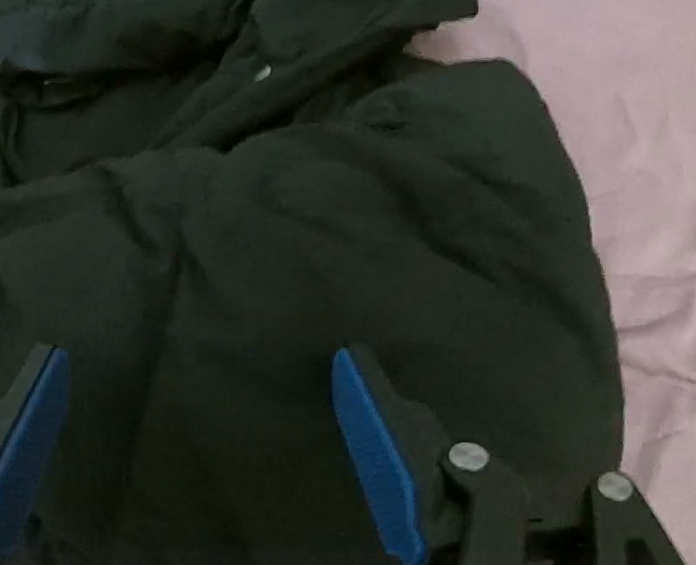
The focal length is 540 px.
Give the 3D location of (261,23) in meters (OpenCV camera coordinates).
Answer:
(-0.039, -0.128, 0.242)

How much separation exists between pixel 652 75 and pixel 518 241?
231 millimetres

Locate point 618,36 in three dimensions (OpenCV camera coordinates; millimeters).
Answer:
(202, -158, 316)

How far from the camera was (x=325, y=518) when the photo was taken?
12.8 cm

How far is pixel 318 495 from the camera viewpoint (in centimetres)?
12.9

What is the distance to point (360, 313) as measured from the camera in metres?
0.149

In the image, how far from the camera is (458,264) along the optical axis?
0.548 ft

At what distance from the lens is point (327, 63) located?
0.233m

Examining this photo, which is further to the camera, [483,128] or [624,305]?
[624,305]

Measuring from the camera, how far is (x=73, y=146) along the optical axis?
26.9 cm

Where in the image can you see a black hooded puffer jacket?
[254, 166]

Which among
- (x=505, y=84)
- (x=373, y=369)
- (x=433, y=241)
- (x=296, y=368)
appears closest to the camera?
(x=373, y=369)

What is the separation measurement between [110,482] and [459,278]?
116 millimetres

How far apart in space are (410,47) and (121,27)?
0.180m

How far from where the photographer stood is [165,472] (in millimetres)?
129

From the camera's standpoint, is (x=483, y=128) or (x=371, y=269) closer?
(x=371, y=269)

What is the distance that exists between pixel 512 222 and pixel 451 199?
22 millimetres

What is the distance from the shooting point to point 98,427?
13.0 centimetres
